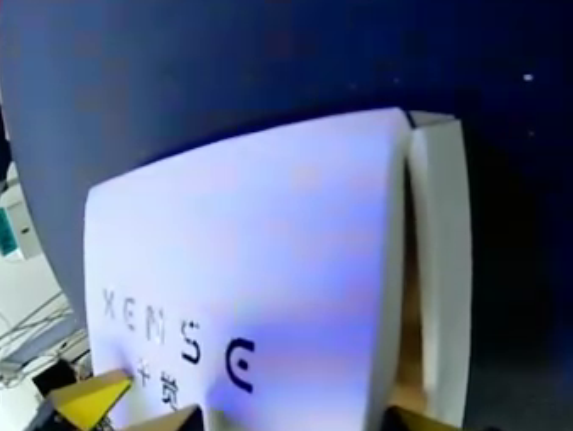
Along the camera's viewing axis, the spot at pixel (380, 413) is 76 mm out.
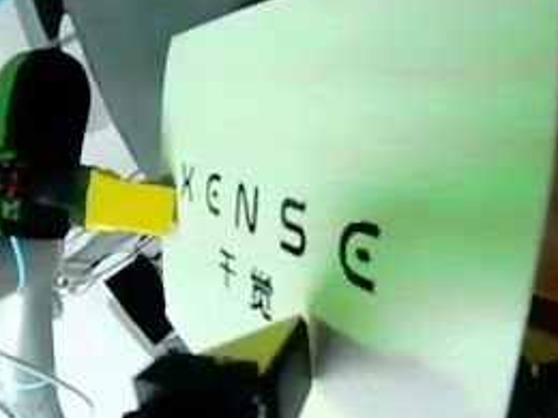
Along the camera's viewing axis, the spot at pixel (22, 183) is 223 mm out.
